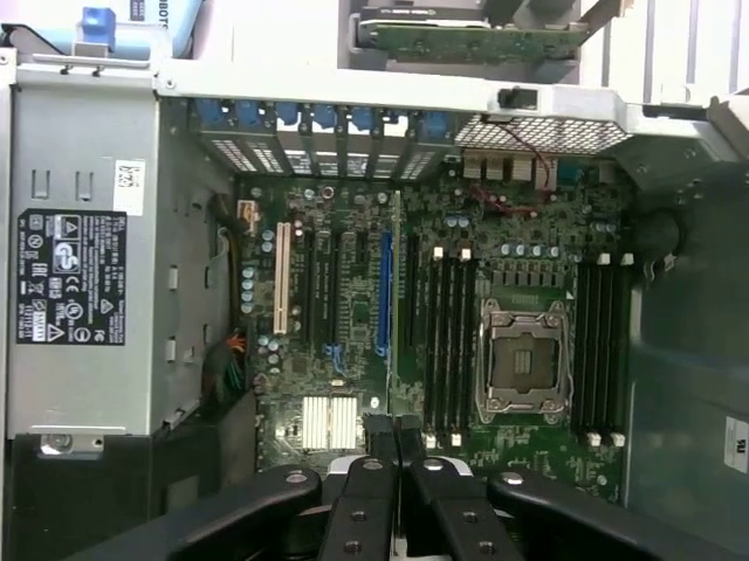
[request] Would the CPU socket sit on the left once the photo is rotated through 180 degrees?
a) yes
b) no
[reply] a)
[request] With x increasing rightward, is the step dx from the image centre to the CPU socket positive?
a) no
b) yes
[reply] b)
